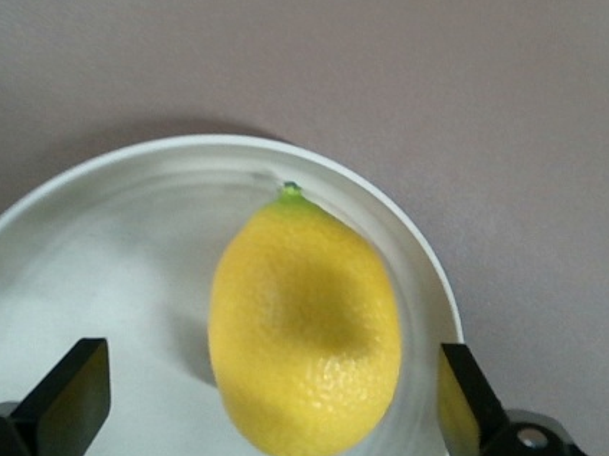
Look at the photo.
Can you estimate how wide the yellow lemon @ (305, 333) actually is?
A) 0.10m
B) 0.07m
B) 0.07m
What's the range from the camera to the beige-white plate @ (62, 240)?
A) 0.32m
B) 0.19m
B) 0.19m
